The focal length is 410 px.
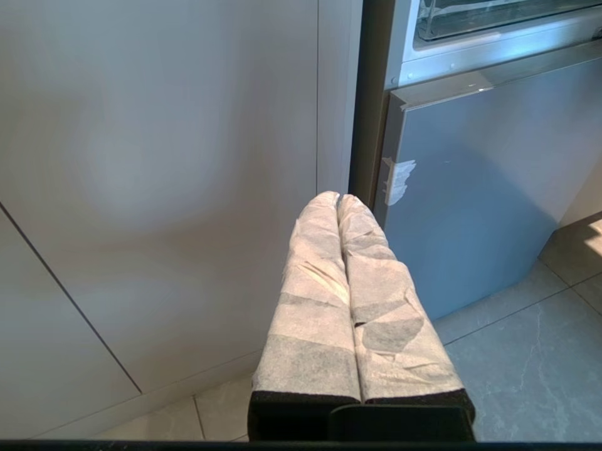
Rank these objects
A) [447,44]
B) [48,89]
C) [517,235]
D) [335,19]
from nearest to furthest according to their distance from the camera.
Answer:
[48,89]
[335,19]
[447,44]
[517,235]

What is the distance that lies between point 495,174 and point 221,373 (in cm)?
82.7

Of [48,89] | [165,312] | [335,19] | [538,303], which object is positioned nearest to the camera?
[48,89]

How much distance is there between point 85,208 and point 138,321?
1.019 ft

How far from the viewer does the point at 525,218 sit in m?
1.03

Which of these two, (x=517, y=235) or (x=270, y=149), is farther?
(x=517, y=235)

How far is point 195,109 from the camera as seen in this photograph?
0.56 metres

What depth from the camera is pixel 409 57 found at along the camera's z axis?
2.091ft

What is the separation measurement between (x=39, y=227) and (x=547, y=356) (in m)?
1.28

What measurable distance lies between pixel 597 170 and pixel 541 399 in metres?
0.66

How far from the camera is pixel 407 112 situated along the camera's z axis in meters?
0.62

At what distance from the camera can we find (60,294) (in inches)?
27.12

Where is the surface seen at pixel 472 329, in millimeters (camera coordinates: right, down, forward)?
(508, 309, 1234)

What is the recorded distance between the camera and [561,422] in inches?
41.64

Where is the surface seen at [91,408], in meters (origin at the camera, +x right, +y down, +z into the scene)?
(-0.498, 0.435, 0.971)

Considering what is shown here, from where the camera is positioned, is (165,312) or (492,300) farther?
(492,300)

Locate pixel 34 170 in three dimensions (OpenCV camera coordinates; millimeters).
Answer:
(-343, -72, 529)

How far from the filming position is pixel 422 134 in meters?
0.66

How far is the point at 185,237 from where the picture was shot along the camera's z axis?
2.351ft

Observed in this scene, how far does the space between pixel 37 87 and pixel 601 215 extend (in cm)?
177.4

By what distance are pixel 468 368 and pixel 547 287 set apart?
16.45 inches

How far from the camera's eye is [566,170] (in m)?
0.95

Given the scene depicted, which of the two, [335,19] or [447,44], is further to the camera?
[447,44]
